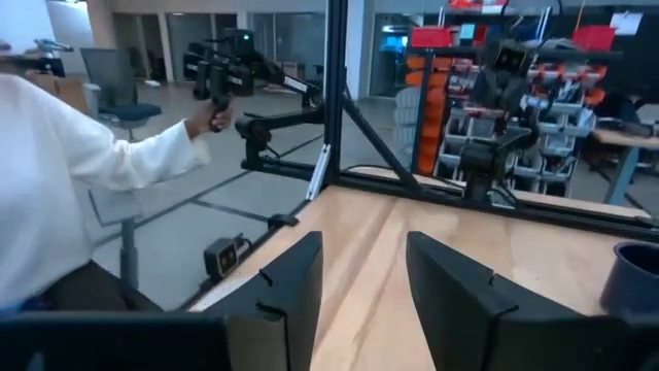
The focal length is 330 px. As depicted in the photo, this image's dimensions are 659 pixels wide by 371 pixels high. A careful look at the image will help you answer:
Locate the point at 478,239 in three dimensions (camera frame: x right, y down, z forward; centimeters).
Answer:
(28.4, 10.1, 64.2)

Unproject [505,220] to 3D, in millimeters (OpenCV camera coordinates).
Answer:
(380, 71, 725)

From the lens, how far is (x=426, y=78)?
2.68 metres

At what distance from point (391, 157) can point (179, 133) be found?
0.49 m

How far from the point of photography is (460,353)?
0.07 m

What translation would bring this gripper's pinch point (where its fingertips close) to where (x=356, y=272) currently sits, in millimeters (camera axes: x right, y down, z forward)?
(29, 118, 425)

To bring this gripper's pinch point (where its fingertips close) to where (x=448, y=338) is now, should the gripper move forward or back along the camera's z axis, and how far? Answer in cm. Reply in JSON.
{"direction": "back", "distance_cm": 3.3}

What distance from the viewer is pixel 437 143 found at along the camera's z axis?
2.73 metres

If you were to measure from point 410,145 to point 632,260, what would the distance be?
2.53 metres

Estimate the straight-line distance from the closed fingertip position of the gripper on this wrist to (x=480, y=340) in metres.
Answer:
0.05

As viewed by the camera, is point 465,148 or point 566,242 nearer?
point 566,242

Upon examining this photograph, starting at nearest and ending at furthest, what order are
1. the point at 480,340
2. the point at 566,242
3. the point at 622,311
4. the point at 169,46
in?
the point at 480,340 → the point at 622,311 → the point at 566,242 → the point at 169,46

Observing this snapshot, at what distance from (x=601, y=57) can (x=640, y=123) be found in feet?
1.77

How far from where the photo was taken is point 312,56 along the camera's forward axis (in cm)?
507.5

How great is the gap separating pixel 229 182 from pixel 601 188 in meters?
3.38

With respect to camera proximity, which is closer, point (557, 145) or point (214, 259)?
point (214, 259)

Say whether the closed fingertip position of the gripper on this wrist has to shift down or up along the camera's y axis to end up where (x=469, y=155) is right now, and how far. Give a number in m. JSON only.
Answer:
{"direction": "up", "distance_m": 0.091}

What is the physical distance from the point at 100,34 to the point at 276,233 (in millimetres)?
6010

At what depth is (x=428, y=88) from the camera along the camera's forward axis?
2.71 meters

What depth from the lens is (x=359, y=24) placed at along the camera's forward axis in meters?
5.20

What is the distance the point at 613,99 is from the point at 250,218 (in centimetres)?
260.8

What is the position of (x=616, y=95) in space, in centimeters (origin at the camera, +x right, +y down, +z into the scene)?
(184.7, -59.9, 213.2)

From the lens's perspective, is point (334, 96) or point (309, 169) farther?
point (309, 169)

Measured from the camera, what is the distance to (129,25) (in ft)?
16.54

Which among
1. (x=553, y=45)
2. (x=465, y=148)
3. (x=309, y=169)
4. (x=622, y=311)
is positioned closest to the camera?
(x=622, y=311)

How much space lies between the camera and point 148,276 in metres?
1.83

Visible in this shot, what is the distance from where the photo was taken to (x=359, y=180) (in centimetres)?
86.8
